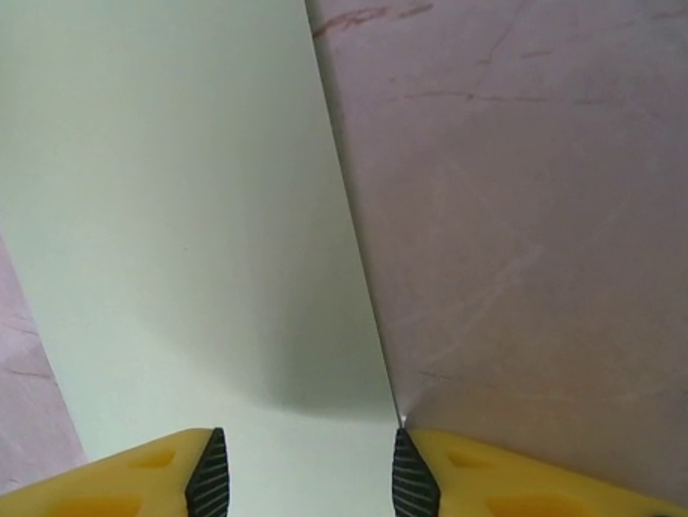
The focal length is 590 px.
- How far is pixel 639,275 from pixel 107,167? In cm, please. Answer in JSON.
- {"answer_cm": 8.4}
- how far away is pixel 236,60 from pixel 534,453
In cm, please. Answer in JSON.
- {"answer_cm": 6.5}
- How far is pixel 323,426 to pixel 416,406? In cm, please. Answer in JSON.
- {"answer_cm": 2.1}
